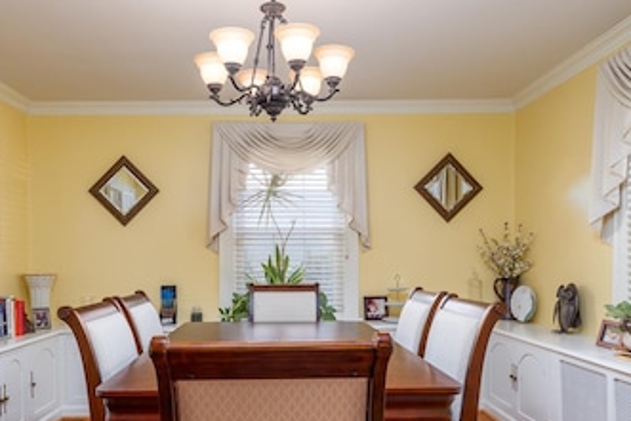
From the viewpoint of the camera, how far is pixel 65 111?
450 centimetres

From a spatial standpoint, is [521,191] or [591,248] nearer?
[591,248]

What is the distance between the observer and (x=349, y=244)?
4.60 m

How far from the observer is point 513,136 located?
15.8 feet

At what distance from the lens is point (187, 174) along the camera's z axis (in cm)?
454

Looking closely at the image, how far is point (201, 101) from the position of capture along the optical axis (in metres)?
4.52

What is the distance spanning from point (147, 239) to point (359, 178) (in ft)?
6.05

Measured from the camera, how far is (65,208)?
4438 mm

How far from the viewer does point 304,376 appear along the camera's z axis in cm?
120

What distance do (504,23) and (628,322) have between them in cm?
175

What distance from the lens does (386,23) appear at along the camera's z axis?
3.18 meters

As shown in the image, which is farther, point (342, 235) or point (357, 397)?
point (342, 235)

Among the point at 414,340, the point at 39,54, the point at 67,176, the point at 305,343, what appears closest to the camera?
the point at 305,343

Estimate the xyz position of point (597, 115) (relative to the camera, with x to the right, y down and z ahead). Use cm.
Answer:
(168, -55, 347)

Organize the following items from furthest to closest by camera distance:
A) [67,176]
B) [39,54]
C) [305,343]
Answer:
[67,176]
[39,54]
[305,343]

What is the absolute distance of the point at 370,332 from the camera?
3064 mm

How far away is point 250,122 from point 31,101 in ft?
5.94

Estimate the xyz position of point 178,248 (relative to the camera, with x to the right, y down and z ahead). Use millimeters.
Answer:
(-1171, 337, 4485)

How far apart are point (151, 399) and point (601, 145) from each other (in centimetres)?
299

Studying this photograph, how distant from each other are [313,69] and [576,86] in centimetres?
208

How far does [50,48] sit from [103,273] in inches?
72.9

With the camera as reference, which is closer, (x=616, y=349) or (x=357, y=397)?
(x=357, y=397)

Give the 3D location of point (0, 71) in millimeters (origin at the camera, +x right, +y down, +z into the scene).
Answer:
(-2195, -950, 3741)
